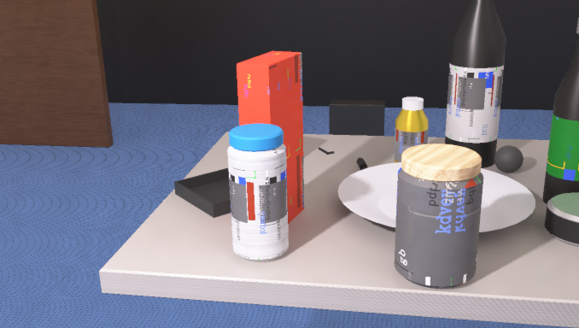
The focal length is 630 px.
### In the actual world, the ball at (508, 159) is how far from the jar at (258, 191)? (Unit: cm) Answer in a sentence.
The vector from the ball at (508, 159) to the jar at (258, 191) has a length of 43 centimetres.

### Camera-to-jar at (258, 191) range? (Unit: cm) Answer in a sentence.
The jar at (258, 191) sits 64 centimetres from the camera.

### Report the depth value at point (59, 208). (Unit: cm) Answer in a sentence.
The camera sees point (59, 208) at a depth of 249 centimetres.

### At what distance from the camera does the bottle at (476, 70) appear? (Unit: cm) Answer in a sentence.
The camera is separated from the bottle at (476, 70) by 89 centimetres.

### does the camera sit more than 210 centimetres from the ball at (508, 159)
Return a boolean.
False

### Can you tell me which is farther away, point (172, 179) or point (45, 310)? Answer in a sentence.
As for point (172, 179) and point (45, 310), the farther away is point (172, 179).

